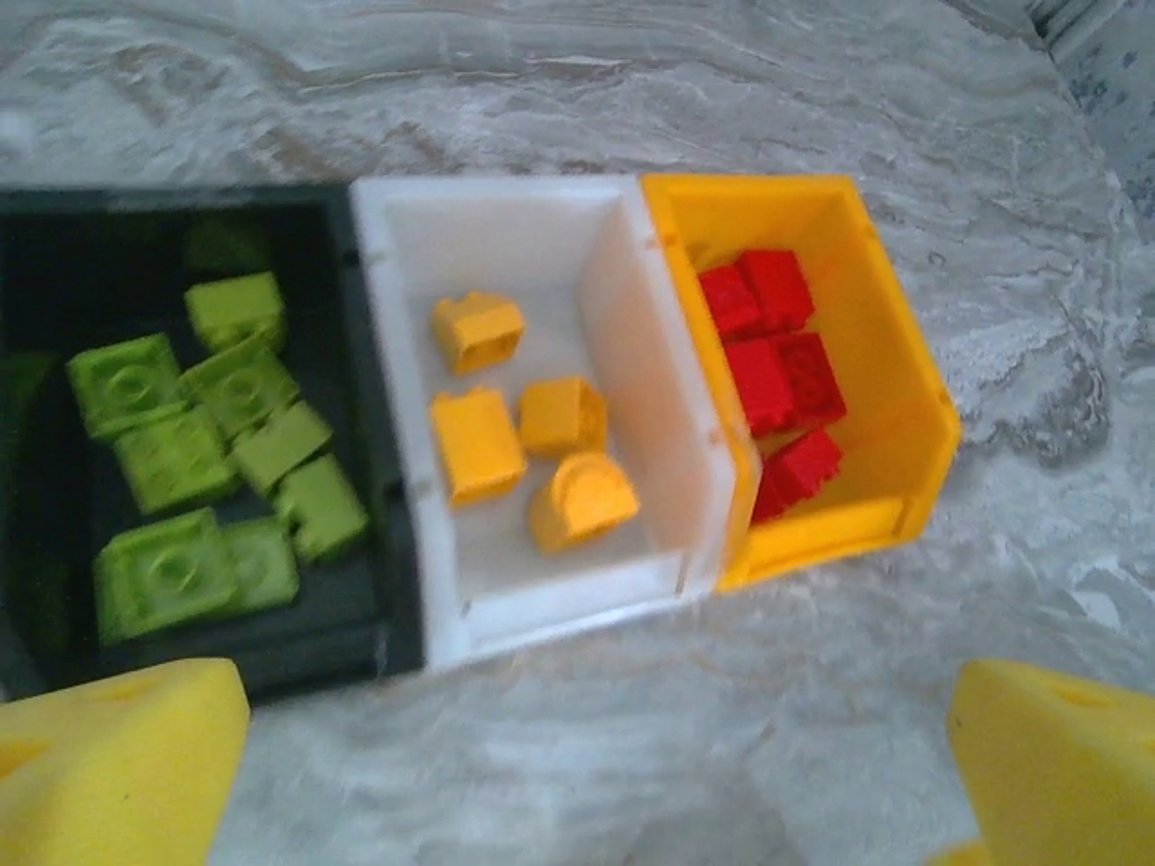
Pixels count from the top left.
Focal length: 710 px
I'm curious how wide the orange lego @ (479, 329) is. ~4.1 centimeters
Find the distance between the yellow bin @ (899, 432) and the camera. ~33.8 centimeters
